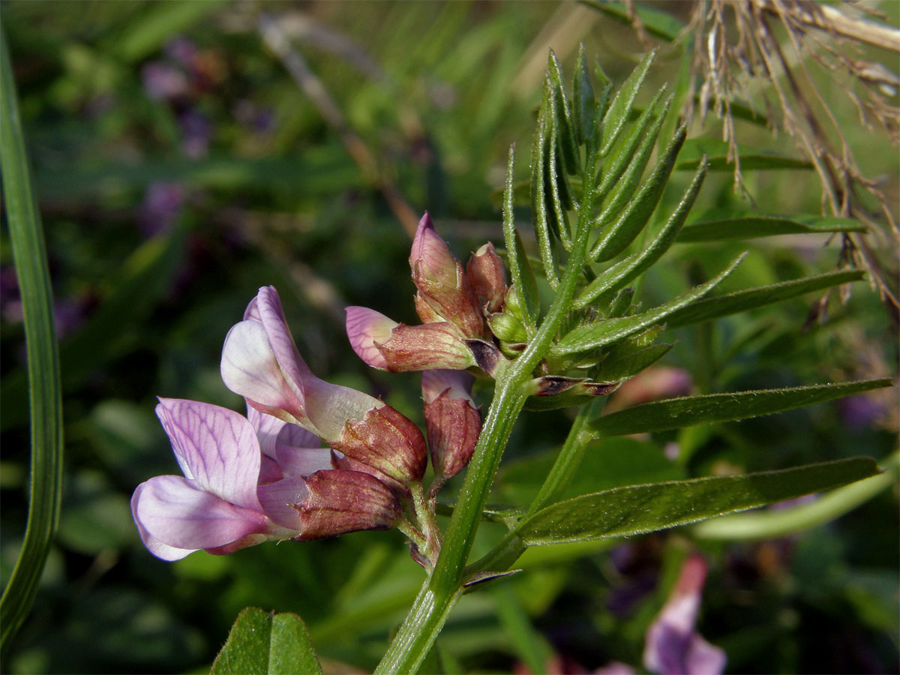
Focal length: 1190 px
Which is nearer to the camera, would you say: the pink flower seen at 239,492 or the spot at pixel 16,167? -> pink flower seen at 239,492
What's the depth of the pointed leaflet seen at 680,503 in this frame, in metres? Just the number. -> 0.058
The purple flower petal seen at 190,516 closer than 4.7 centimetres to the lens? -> nope
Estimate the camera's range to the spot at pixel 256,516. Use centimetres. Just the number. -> 6.3
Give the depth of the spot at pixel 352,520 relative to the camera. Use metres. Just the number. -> 0.062
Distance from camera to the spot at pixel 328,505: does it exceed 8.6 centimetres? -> nope
